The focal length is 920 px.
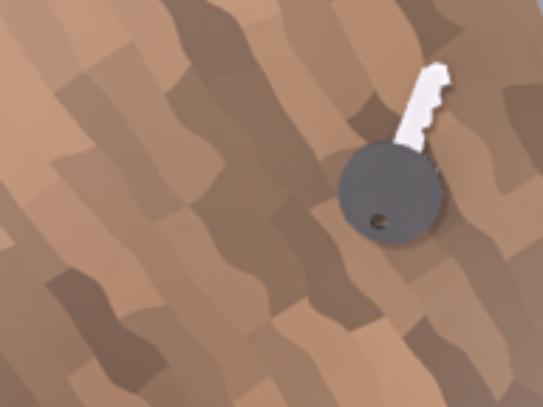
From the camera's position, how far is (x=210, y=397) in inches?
9.52

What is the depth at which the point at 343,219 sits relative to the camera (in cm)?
22.3

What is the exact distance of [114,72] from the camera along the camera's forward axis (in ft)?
0.732

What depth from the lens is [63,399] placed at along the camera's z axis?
0.249 m

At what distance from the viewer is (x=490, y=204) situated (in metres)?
0.215

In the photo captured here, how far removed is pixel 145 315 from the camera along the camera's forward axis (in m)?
0.238

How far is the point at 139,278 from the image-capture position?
0.774ft

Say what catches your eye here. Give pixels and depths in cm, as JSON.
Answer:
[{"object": "key", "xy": [397, 173], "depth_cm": 21.4}]

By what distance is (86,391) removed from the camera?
9.73 inches
